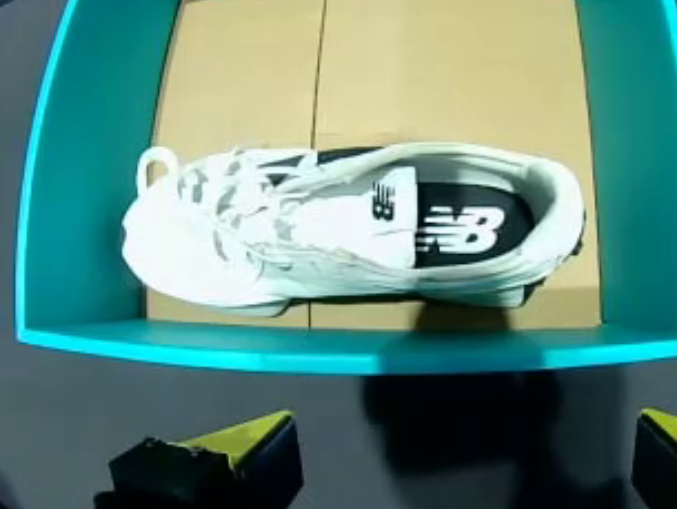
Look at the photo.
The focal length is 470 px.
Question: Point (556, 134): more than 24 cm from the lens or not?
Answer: Yes.

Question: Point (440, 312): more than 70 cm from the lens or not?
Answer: No.

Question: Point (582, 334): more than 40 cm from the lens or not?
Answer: No.

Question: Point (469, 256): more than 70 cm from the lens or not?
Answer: No.

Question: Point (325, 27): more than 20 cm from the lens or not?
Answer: Yes.

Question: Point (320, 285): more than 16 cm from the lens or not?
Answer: Yes.

